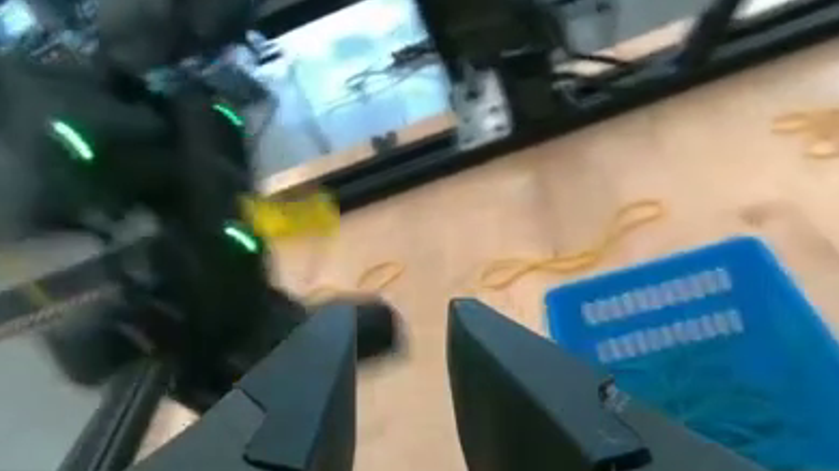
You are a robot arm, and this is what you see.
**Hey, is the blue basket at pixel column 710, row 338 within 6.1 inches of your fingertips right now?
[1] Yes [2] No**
2

